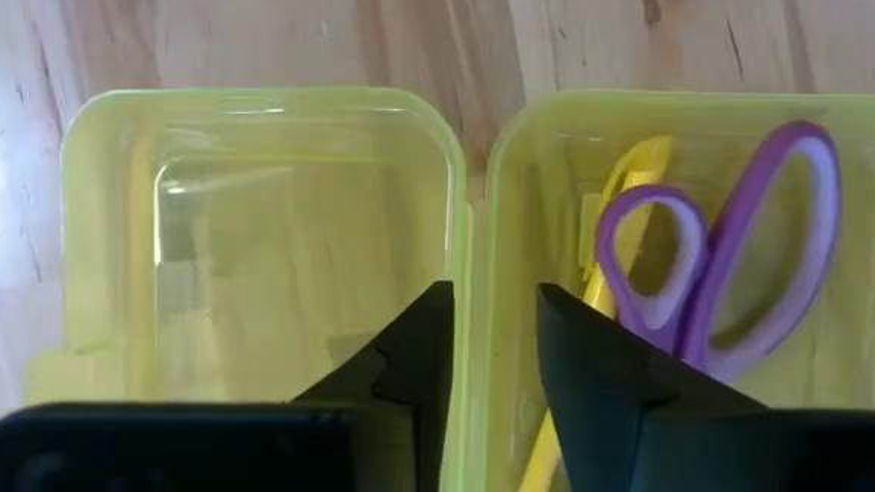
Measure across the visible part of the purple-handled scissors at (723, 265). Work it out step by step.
Actual span: about 7.8 cm
Endpoints: (618, 309), (839, 218)
Apparent span = sqrt((839 - 618)^2 + (309 - 218)^2) = 239 px
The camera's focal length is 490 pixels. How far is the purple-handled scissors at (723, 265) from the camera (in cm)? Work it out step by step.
Depth = focal length * actual span / apparent span = 490 * 7.8 / 239 = 16.0 cm
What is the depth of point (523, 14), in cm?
16.9
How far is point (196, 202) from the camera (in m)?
0.184
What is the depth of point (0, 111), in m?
0.189
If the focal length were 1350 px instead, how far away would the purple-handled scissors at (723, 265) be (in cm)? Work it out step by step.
Depth = focal length * actual span / apparent span = 1350 * 7.8 / 239 = 44.1 cm
